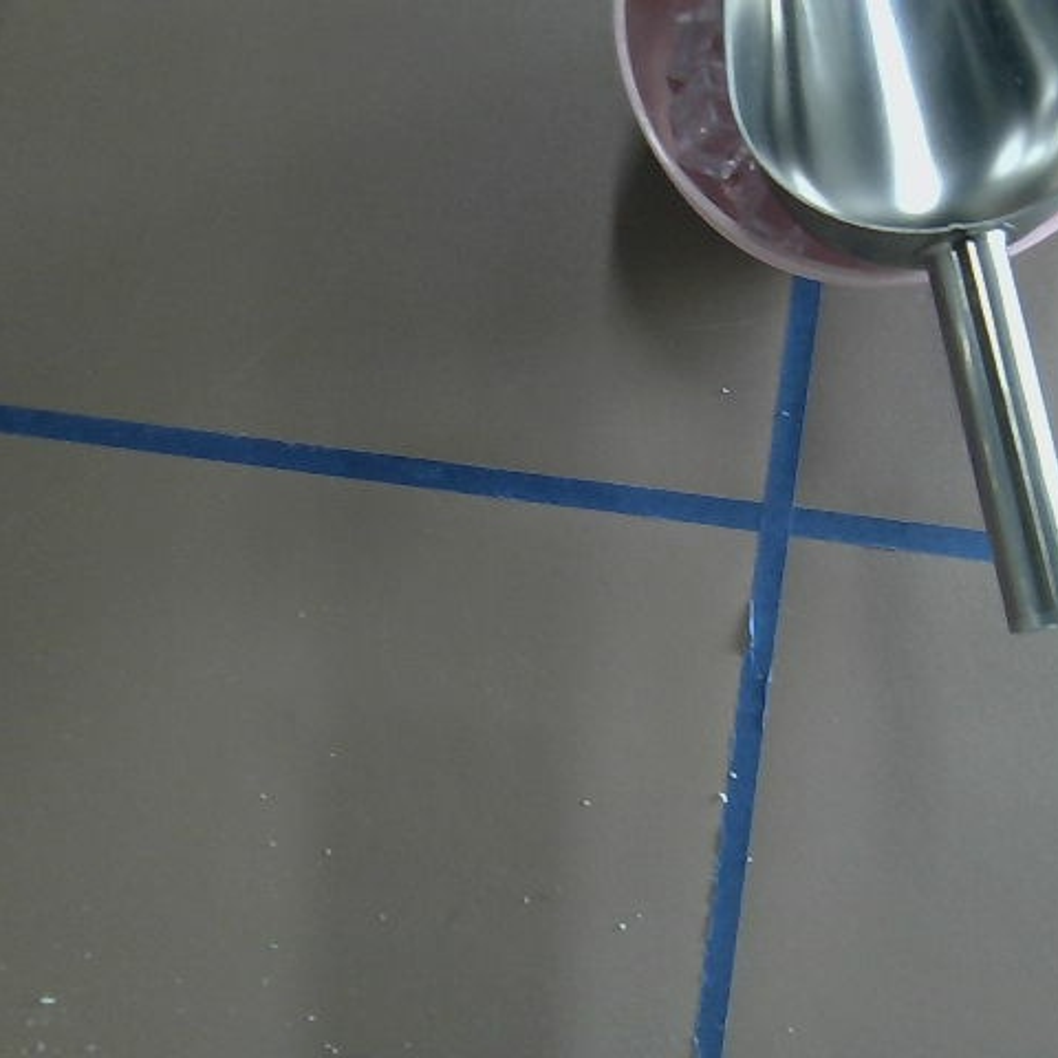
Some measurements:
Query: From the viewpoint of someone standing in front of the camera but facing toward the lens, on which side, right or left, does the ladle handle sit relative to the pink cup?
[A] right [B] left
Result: B
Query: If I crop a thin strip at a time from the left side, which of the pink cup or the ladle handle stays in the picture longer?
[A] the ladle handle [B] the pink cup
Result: A
